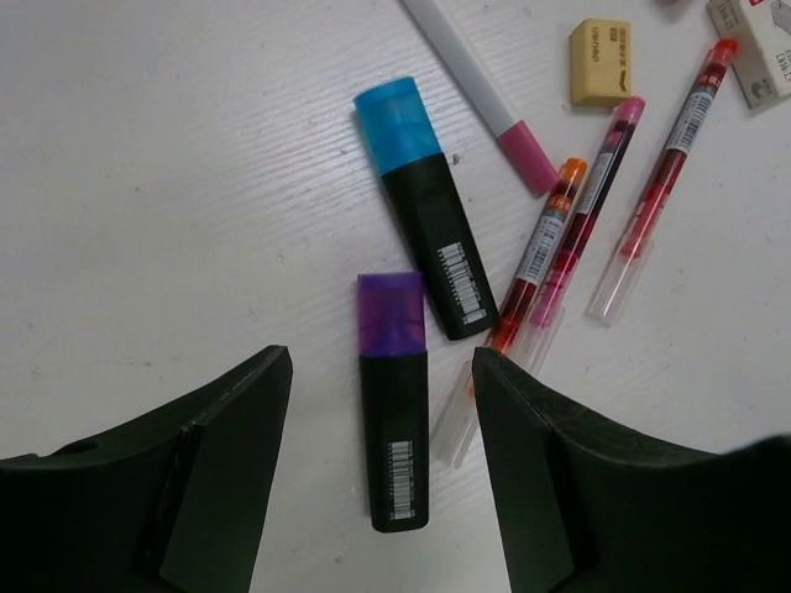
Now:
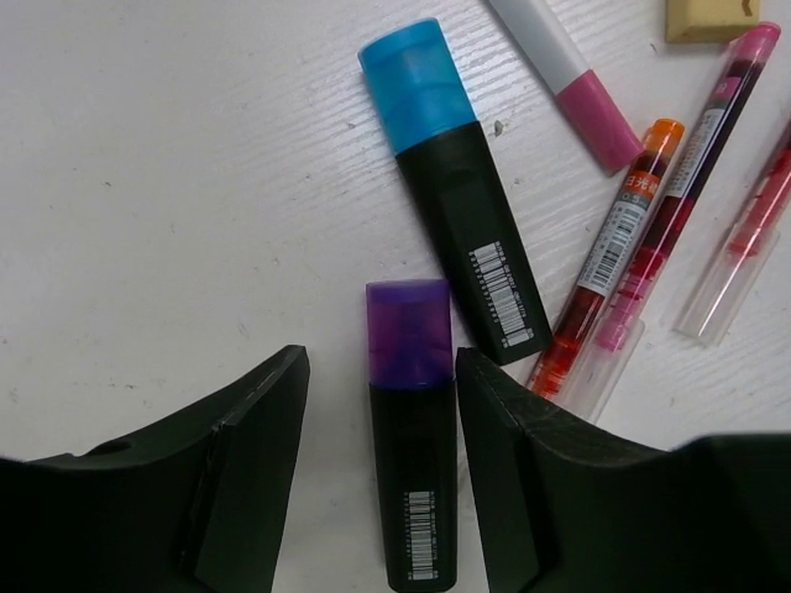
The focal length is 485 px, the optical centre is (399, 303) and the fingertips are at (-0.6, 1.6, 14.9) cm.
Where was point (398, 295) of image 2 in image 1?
[383, 283]
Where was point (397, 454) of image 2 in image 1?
[382, 410]
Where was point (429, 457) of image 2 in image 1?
[409, 413]
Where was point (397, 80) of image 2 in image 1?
[383, 120]
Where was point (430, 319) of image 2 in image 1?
[408, 302]
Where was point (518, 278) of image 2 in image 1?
[474, 270]
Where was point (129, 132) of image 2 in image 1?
[157, 148]
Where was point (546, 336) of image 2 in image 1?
[495, 317]
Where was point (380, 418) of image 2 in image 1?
[368, 381]
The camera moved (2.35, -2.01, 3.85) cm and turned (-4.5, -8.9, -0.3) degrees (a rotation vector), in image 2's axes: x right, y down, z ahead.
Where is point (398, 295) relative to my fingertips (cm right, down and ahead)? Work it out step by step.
In image 1: (383, 283)
Lens distortion: small
Corrected for the turn = (383, 283) rotated by (4.5, 8.9, 0.3) degrees = (459, 244)
Disparity in x = 459 - 398 = 61 px
Pixels from centre = 459 - 399 = 60 px
Depth = (focal length * move right - pixels from centre * move ahead) / disparity = (485 * 2.35 - 60 * 3.85) / 61 = (1139.75 - 231) / 61 = 908.75 / 61 = 14.9 cm
Right of the camera = (x - centre x) * depth / focal length = (398 - 399) * 14.9 / 485 = 0.0 cm
Down from the camera = (y - centre y) * depth / focal length = (295 - 303) * 14.9 / 485 = -0.2 cm
Offset = (right, down, depth) - fingertips = (0.0, -0.2, 14.9) - (-0.6, 1.6, 14.9) = (0.6, -1.8, 0.0) cm
Between the fingers? maybe
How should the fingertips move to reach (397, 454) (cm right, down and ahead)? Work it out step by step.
In image 1: (382, 410)
Lens distortion: small
Corrected for the turn = (382, 410) rotated by (4.5, 8.9, 0.3) degrees = (457, 371)
Disparity in y = 371 - 454 = -83 px
Pixels from centre = 371 - 303 = 68 px
Depth = (focal length * move down - pixels from centre * move ahead) / disparity = (485 * (-2.01) - 68 * 3.85) / (-83) = (-974.85 - 261.8) / (-83) = -1236.65 / (-83) = 14.9 cm
Right of the camera = (x - centre x) * depth / focal length = (397 - 399) * 14.9 / 485 = -0.1 cm
Down from the camera = (y - centre y) * depth / focal length = (454 - 303) * 14.9 / 485 = 4.6 cm
Offset = (right, down, depth) - fingertips = (-0.1, 4.6, 14.9) - (-0.6, 1.6, 14.9) = (0.5, 3.0, 0.0) cm
Between the fingers? no
